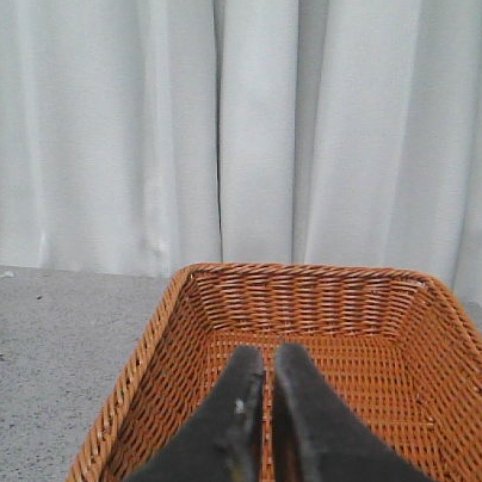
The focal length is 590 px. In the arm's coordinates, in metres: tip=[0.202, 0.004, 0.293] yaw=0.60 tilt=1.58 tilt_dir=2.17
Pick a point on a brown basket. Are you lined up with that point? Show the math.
Brown basket: at (391, 340)
Spot straight below the gripper: below the picture
Gap right in the picture ≈ 0.138 m
Gap up in the picture ≈ 0.374 m
Picture right, in the arm's axes = (cos(yaw), sin(yaw)) = (cos(0.60), sin(0.60)) = (0.825, 0.565)
Picture up, in the arm's axes = (-sin(yaw), cos(yaw)) = (-0.565, 0.825)
Move = gap right · picture right + gap up · picture up = 0.138 · (0.825, 0.565) + 0.374 · (-0.565, 0.825) = (-0.097, 0.387) m
Target = tip + move = (0.202, 0.004) + (-0.097, 0.387) = (0.105, 0.391) m
Distance to move = √((-0.097)² + 0.387²) = 0.399 m
Lined up (within 0.02 m)? 0.399 ≥ 0.02, so no
